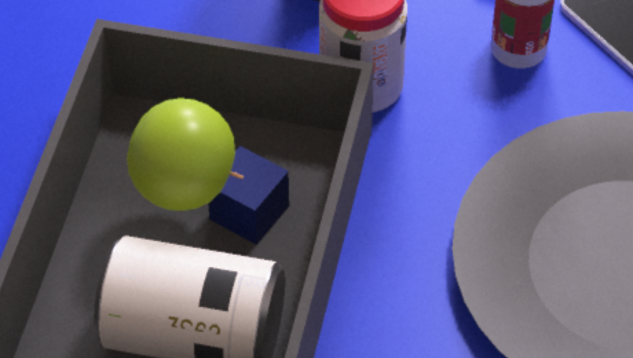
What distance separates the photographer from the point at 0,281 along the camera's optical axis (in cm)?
110.3

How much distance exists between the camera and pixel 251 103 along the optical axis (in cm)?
126.7

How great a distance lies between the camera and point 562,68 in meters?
1.310

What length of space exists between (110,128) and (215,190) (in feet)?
0.512

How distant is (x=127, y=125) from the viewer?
1274 millimetres

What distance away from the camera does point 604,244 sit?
1.205 m

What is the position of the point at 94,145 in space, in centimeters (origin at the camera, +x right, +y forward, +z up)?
(-16.0, 126.3, 2.4)

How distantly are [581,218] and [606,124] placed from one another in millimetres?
80

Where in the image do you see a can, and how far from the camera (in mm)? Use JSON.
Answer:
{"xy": [189, 304], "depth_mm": 1096}

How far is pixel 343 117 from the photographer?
125.7 centimetres

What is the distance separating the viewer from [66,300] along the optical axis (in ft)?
3.873

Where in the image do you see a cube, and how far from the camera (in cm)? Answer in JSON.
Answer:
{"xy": [251, 197], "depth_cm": 118.3}

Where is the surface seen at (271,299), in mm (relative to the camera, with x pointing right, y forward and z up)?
(-28, 1102, -76)

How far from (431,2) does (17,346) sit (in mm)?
426

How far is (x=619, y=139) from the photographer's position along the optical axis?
1.251 m
